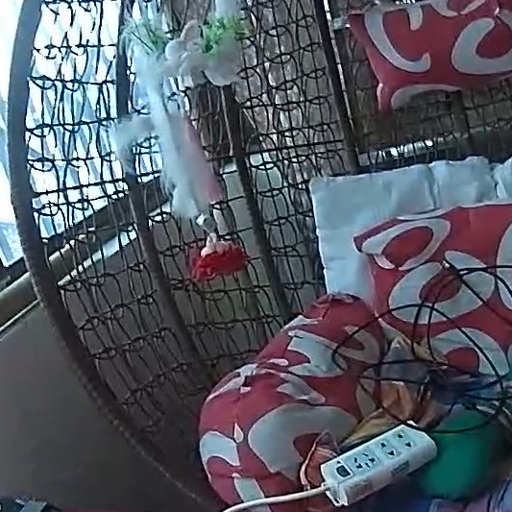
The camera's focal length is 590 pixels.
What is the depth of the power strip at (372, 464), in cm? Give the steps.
Real size ≈ 12.7 cm
Edge pixels: (325, 490), (429, 435)
Size in the image = √((429 - 325)² + (490 - 435)²) = 118 px
Depth = focal length × real size / size in the image = 590 × 12.7 / 118 = 63.5 cm
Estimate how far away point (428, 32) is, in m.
0.797
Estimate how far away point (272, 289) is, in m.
0.926
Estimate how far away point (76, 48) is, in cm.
61.1
